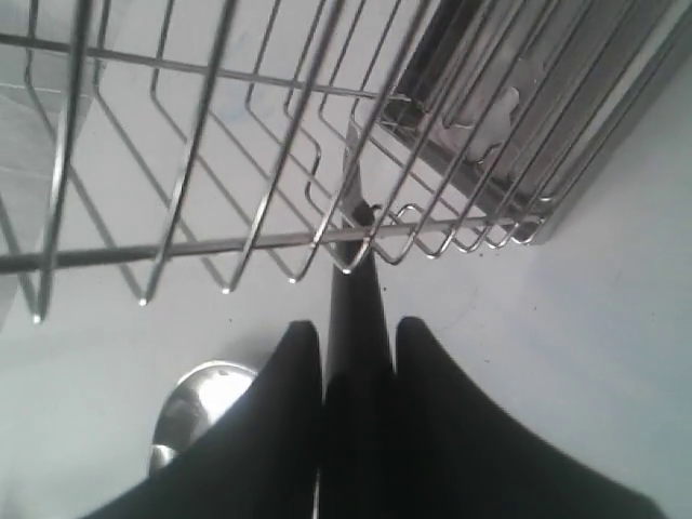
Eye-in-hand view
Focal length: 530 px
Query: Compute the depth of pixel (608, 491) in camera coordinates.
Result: It's roughly 59 millimeters from the lens.
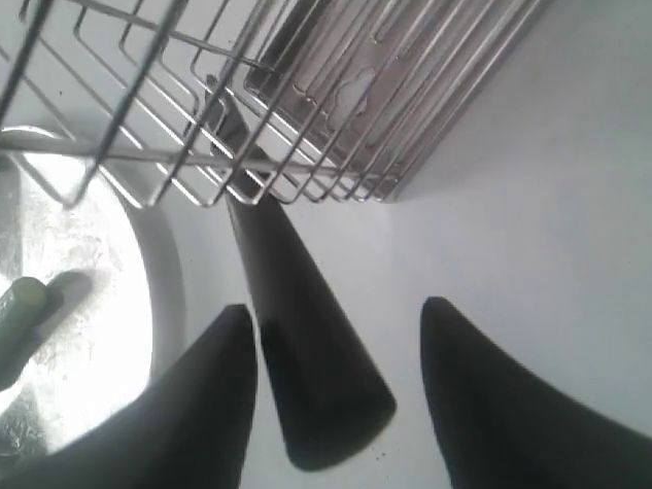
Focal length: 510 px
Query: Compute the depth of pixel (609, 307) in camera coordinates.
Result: It's roughly 202 millimeters from the lens.
